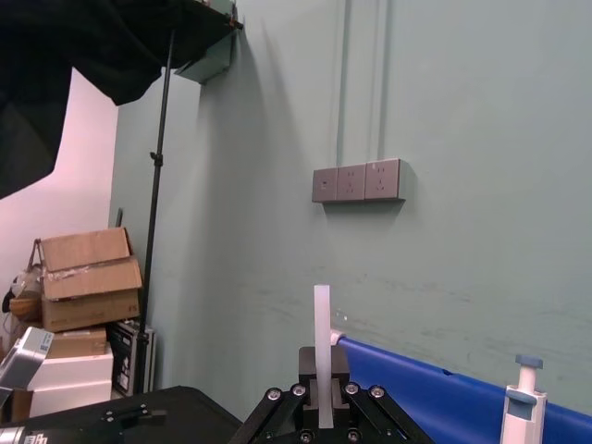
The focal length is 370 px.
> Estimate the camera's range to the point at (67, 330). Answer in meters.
Depth: 1.633 m.
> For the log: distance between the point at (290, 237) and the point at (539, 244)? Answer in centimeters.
Somewhere around 62.9 cm.
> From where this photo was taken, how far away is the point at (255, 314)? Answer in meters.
1.167 m.
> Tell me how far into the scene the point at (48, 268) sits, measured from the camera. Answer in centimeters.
Estimated at 157.5 cm.
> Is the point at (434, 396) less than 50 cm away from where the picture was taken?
yes
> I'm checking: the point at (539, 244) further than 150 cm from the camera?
no
